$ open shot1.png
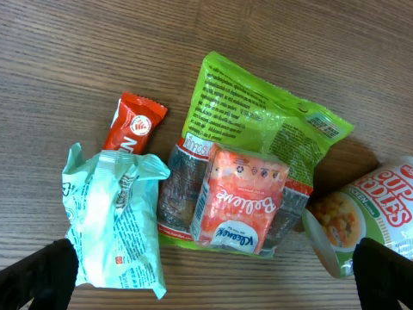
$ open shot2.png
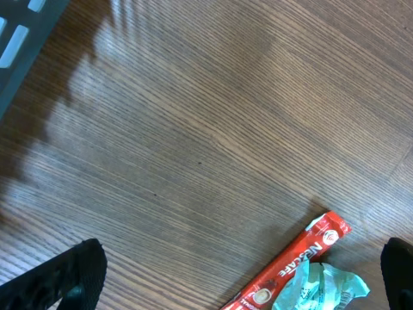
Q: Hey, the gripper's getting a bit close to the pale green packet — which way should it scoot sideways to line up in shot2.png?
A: right
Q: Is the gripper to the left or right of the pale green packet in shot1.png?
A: right
